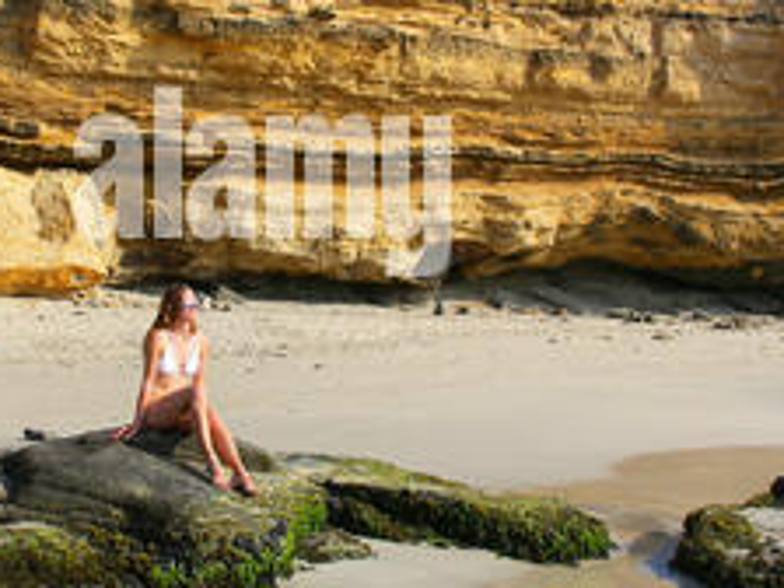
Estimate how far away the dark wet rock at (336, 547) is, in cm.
415.4
